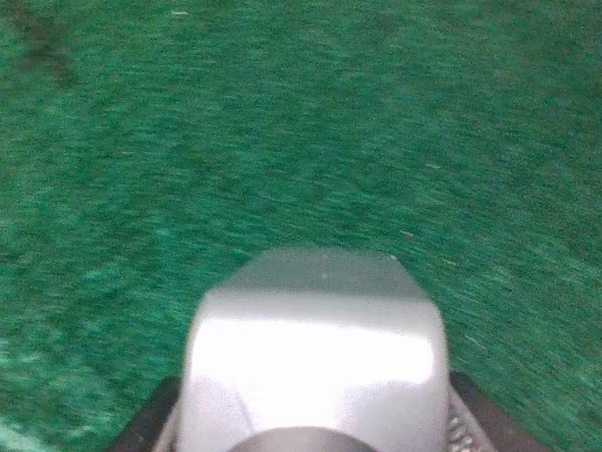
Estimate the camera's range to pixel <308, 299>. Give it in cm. 10.2
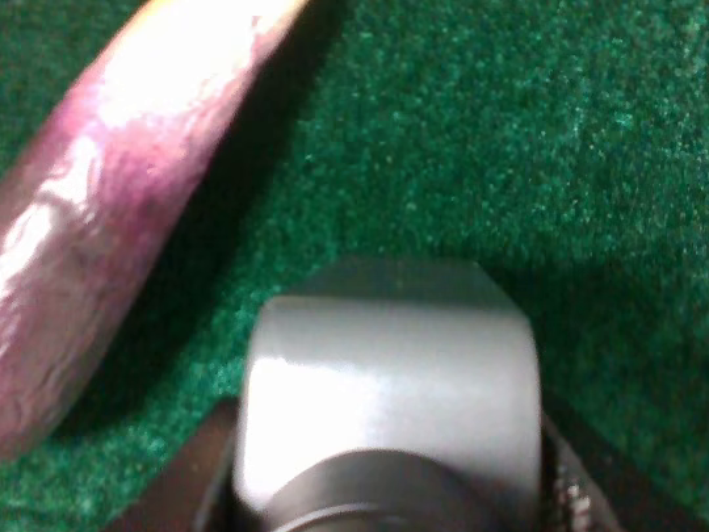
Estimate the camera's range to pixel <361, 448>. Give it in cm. 9.5
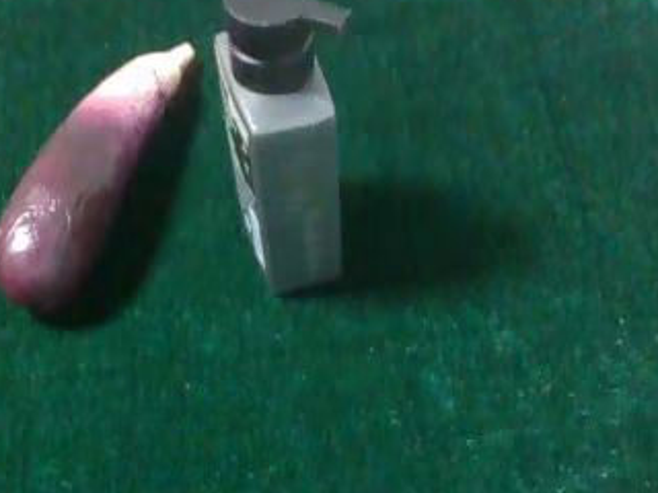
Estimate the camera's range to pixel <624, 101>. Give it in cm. 61.0
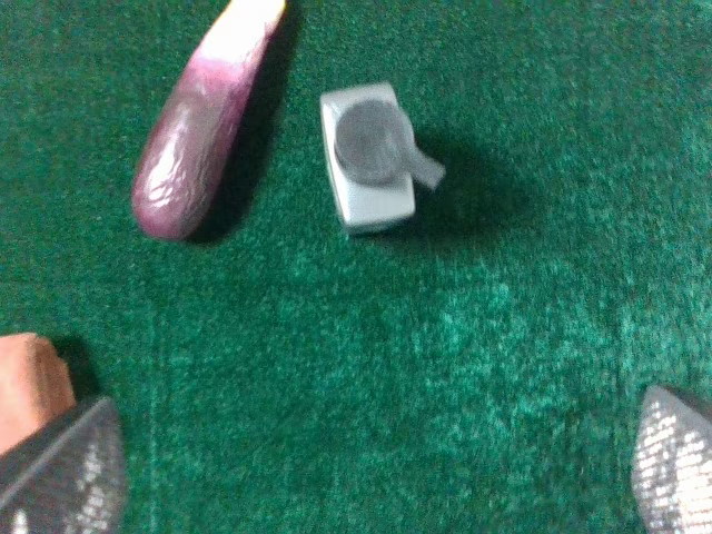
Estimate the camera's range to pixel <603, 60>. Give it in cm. 41.1
